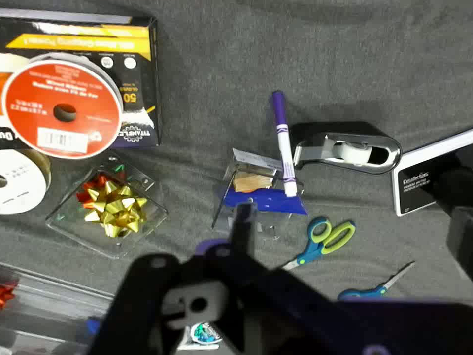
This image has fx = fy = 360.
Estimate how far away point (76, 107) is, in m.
0.358
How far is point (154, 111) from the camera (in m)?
0.411
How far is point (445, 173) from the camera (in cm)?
62.1
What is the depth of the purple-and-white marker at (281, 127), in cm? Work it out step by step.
Actual size ≈ 14.4 cm
Edge pixels: (277, 90), (291, 196)
Size in pixels = √((291 − 277)² + (196 − 90)²) = 107 px
Distance from the camera = focal length × actual size / size in pixels = 360 × 14.4 / 107 = 48.4 cm
